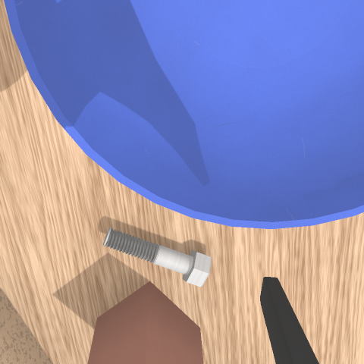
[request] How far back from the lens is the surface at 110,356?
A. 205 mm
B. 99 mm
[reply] A. 205 mm
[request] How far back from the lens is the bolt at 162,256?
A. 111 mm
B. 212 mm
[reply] B. 212 mm
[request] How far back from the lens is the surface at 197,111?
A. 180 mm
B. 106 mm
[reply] A. 180 mm
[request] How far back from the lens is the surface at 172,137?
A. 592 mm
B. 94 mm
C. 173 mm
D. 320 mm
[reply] C. 173 mm
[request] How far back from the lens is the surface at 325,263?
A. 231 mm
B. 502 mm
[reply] A. 231 mm
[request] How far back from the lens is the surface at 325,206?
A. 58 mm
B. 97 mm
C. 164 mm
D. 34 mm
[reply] C. 164 mm
